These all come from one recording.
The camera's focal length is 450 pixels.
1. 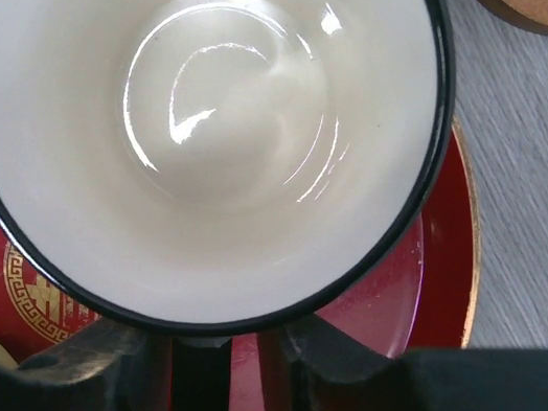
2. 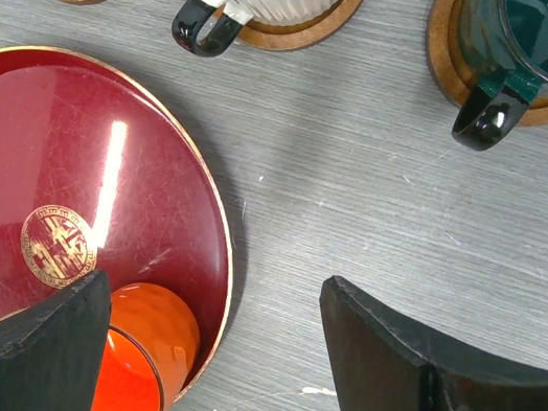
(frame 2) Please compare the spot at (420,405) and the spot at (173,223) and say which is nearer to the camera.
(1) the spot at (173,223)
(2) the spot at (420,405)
2
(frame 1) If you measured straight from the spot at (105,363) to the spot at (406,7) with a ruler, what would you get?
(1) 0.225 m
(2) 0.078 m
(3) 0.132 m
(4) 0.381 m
2
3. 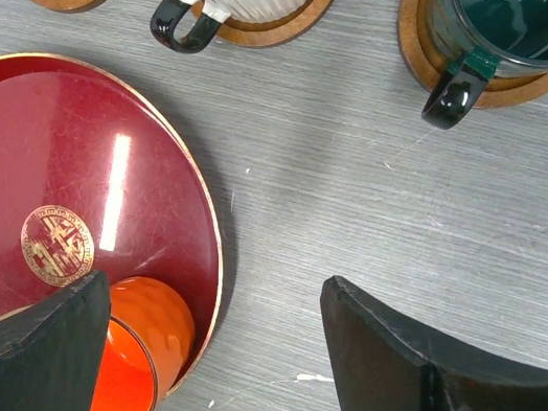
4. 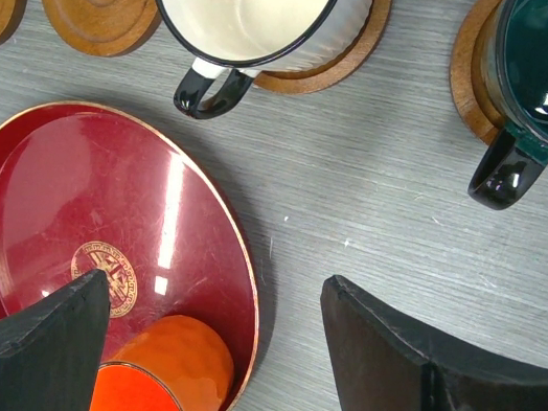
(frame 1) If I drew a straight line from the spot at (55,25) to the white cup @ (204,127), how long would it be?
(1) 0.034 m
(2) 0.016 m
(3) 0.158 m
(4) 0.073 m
1
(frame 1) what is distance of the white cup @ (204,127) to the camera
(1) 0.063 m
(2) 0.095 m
2
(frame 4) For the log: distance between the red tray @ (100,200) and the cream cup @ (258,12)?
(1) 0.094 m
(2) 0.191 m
2
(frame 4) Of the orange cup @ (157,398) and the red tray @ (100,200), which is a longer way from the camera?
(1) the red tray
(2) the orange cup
1
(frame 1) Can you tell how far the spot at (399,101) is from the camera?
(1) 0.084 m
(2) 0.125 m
1
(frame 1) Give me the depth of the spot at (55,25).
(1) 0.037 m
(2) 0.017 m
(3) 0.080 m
3
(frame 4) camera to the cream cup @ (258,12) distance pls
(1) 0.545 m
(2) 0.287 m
2
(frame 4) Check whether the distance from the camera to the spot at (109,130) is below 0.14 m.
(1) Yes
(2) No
2
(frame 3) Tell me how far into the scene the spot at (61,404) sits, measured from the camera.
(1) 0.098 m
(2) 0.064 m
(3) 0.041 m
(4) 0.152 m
1
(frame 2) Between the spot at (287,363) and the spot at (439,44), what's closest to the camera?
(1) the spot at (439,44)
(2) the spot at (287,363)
1
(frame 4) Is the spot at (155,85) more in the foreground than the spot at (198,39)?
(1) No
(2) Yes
1
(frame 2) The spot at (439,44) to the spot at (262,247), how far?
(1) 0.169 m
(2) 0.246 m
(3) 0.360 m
1
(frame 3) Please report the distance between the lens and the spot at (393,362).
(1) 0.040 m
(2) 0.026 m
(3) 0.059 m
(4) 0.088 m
4
